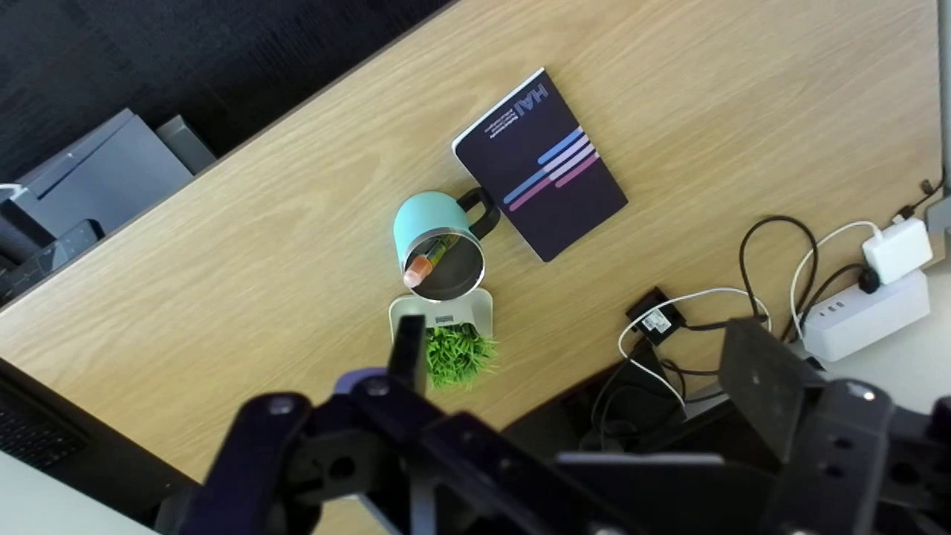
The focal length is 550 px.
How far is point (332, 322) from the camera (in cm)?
72.4
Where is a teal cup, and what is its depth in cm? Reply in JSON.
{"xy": [431, 216], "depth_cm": 58.8}
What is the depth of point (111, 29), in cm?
111.6
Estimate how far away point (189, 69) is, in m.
1.186
